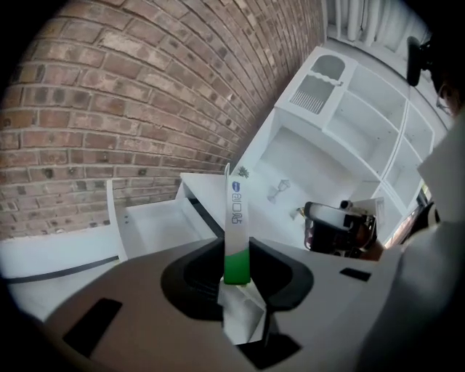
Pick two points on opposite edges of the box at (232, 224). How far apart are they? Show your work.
True size: about 2.2 cm
Edges: (224, 224), (248, 224)
Size in the image = 248 - 224 = 24 px
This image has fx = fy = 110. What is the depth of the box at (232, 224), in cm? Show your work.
Depth = focal length * true size / size in the image = 110 * 2.2 / 24 = 10.1 cm
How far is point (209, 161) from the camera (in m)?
0.685
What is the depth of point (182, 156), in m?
0.511
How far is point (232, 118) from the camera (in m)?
0.569
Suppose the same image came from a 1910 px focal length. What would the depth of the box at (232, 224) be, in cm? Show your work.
Depth = focal length * true size / size in the image = 1910 * 2.2 / 24 = 175.1 cm
